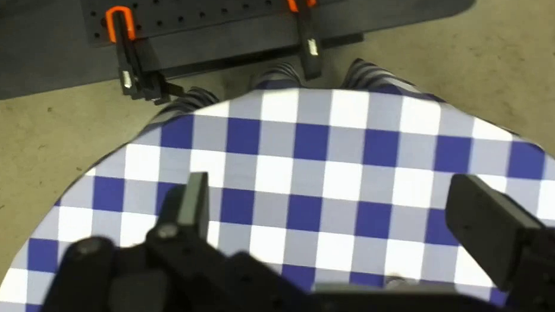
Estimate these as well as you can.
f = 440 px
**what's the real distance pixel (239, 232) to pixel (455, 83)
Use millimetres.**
777 mm.

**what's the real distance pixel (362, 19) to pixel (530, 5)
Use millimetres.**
800 mm.

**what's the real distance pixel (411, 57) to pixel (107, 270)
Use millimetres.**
1087 mm.

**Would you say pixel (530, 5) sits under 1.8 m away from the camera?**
Yes.

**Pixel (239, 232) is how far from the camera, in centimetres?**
54.0 cm.

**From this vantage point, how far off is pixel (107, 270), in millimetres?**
98 mm.

